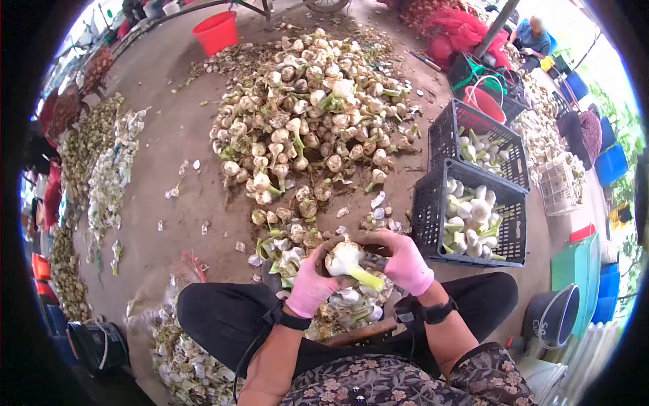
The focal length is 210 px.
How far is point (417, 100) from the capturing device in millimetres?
913

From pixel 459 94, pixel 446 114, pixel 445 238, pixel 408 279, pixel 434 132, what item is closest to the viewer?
pixel 408 279

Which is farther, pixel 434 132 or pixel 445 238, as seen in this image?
pixel 434 132

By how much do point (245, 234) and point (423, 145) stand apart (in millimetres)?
810

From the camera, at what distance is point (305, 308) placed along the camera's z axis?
11.51 inches

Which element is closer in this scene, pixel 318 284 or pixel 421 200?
pixel 318 284

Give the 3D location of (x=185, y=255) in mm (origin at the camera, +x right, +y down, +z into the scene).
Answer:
(-568, 208, 608)

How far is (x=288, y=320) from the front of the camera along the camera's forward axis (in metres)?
0.288

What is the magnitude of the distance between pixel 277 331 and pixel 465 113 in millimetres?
954

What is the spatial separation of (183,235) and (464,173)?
3.530ft

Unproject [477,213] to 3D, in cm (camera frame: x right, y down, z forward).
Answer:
(44.1, 4.2, 53.9)

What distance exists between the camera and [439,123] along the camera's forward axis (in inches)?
30.03

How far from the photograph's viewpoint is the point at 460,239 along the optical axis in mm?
559

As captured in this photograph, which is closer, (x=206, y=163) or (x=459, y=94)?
(x=206, y=163)

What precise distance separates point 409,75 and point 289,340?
4.167ft

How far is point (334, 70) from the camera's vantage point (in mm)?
674

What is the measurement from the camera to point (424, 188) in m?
0.711

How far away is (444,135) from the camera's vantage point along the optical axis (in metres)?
0.718

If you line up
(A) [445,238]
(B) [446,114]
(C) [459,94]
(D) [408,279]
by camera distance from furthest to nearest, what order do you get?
(C) [459,94] → (B) [446,114] → (A) [445,238] → (D) [408,279]

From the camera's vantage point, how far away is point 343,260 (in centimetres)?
32.1

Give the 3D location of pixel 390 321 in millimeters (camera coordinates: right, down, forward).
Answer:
(142, 316, 464)

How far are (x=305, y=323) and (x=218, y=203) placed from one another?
61.1 centimetres

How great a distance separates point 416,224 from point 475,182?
271mm
